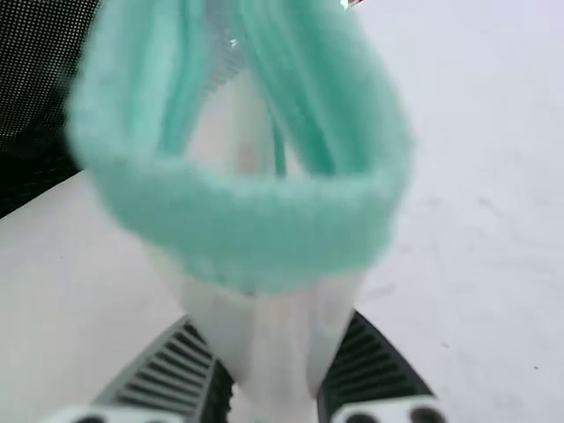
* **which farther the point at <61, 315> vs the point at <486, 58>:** point at <486, 58>
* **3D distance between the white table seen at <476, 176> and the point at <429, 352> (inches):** 5.2
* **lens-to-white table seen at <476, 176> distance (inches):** 11.2
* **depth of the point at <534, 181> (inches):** 10.7
